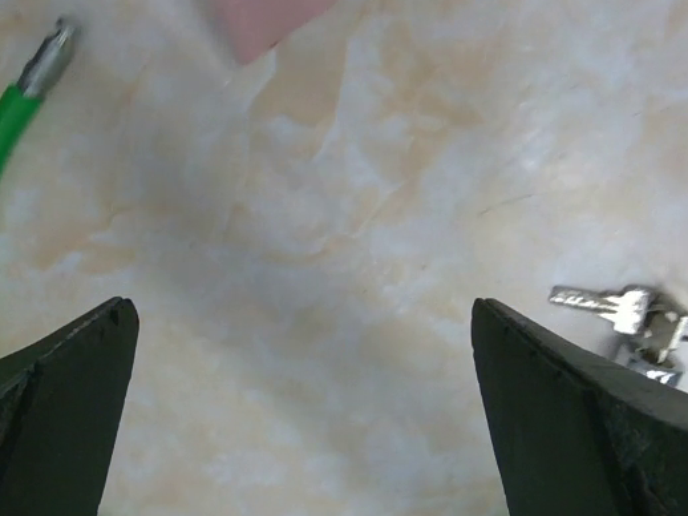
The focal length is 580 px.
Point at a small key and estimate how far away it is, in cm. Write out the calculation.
Location: (620, 307)
Opposite edges: (556, 287), (646, 315)
Span in pixels = √((646 − 556)² + (315 − 287)²) = 94 px
Physical span ≈ 3.4 cm
Distance from the camera = focal length × physical span ÷ span in pixels = 580 × 3.4 ÷ 94 = 21.0 cm
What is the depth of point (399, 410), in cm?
24.9
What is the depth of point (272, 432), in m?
0.265
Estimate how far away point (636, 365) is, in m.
0.209
